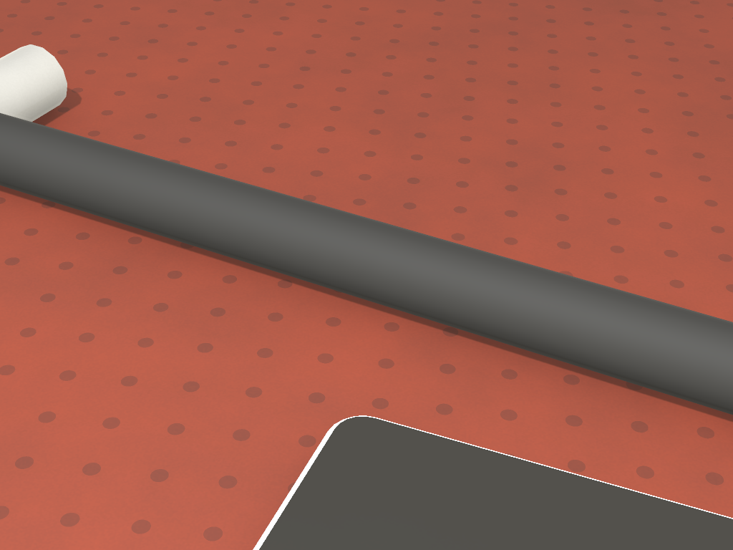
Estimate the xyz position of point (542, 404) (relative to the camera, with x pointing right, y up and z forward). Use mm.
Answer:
(50, -37, 336)

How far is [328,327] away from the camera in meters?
0.364

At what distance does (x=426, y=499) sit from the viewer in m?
0.293

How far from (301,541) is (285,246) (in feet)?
0.377

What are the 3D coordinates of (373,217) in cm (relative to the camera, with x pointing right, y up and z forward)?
(0.2, 2.0, 41.8)

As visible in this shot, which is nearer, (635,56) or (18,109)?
(18,109)

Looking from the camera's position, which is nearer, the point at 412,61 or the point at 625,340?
the point at 625,340

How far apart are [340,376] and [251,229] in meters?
0.060

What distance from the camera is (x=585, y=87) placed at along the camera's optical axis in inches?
20.07

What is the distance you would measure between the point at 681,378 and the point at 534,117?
0.186 metres

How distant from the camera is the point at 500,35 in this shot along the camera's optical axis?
1.819ft

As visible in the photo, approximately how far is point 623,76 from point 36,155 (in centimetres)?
25.9

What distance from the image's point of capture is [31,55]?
461 millimetres

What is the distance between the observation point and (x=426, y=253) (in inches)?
13.95

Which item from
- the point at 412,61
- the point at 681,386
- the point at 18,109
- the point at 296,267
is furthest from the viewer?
the point at 412,61

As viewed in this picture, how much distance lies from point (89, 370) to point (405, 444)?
0.099 meters

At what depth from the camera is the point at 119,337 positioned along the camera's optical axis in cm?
35.7

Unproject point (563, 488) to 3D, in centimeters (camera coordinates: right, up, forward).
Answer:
(5.0, -5.4, 29.7)

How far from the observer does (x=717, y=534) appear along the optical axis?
28.6cm

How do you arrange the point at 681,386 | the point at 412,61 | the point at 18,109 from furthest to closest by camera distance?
the point at 412,61
the point at 18,109
the point at 681,386

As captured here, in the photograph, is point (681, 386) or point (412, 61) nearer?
point (681, 386)

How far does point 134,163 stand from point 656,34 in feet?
0.928

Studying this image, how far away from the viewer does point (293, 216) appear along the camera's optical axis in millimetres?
370
